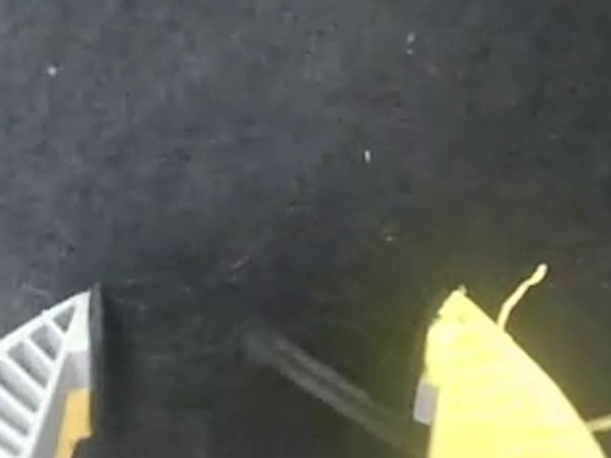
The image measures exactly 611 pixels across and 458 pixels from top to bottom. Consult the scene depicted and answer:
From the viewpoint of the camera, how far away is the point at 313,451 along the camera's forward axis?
12.8cm

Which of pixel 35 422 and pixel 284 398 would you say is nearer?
pixel 35 422

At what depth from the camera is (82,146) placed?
0.369 feet

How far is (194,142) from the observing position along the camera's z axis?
114 mm

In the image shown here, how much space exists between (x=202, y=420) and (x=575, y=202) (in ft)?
0.193

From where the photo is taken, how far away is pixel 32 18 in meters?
0.108

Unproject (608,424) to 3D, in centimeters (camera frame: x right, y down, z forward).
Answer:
(4.3, 2.8, 13.4)

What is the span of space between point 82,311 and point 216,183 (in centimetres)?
2.4

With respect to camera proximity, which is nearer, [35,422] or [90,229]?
[35,422]

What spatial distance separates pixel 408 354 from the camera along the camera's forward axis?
127 mm

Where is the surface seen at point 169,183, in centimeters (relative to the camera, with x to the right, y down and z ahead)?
(-1.8, -0.6, 11.5)

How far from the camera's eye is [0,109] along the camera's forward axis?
110mm

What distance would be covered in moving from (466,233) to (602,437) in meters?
0.037

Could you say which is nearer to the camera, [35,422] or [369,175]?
[35,422]

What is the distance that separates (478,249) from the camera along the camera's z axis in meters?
0.124

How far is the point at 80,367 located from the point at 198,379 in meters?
0.021

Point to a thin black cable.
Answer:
(321, 385)

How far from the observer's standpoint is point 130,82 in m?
0.111
